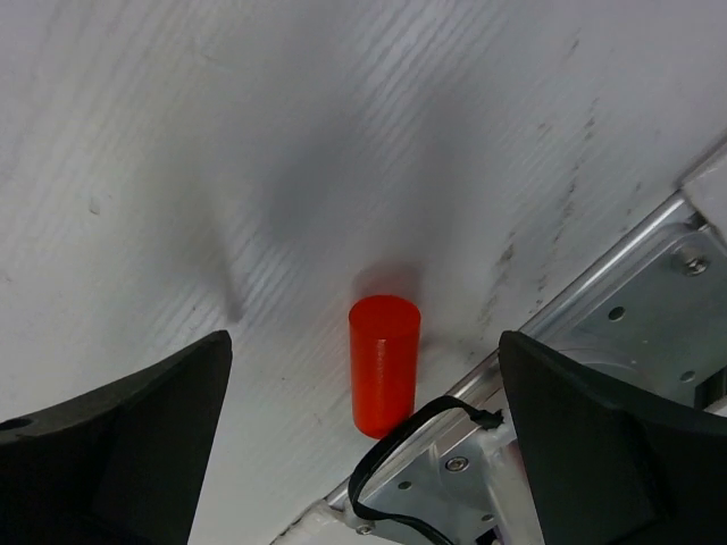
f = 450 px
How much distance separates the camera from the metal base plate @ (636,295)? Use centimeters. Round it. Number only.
14
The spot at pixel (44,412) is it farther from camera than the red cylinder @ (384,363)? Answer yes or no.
No.
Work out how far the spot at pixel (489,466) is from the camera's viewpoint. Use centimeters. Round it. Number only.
16
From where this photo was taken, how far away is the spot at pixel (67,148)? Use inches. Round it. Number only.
4
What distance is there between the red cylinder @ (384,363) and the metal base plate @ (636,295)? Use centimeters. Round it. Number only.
8
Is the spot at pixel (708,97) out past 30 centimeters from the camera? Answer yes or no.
No.
